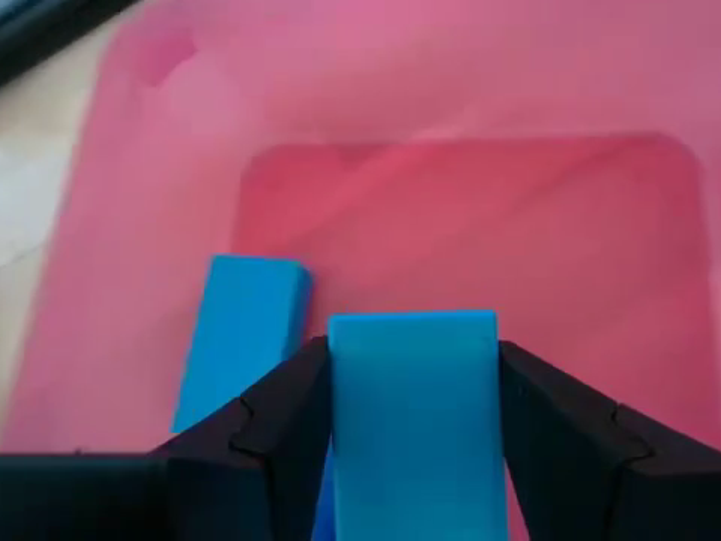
d_depth(the spot at x=232, y=113, the spot at x=292, y=480):
14 centimetres
the spot at x=502, y=423 depth estimate:
10 centimetres
the spot at x=562, y=492 distance from the spot at x=454, y=338:
3 centimetres
camera-nearest of the spot at x=454, y=338 and the spot at x=562, y=492:
The spot at x=562, y=492
